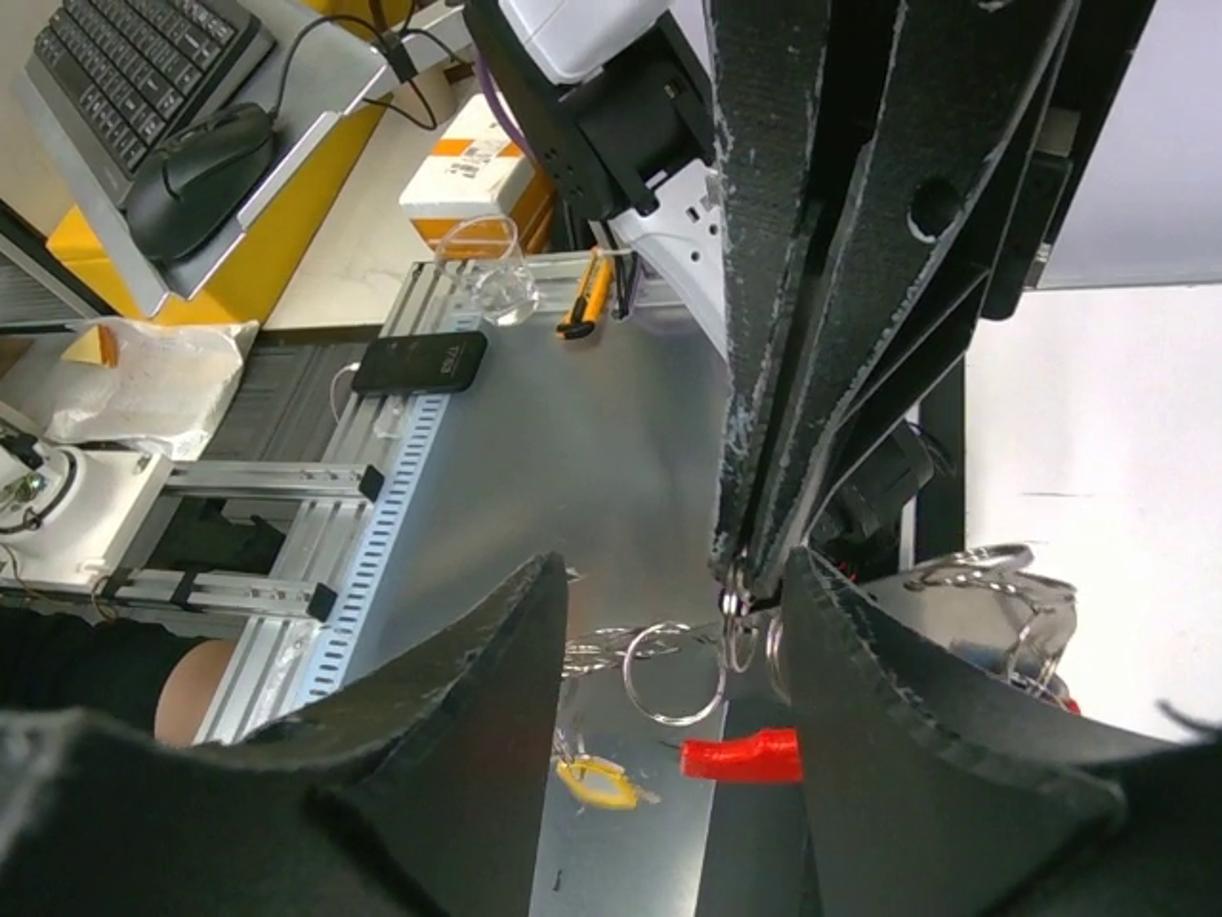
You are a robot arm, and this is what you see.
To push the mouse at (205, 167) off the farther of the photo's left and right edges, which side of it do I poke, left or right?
left
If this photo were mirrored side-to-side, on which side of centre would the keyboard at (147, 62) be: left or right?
right
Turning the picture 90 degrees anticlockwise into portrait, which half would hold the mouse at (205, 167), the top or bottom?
bottom
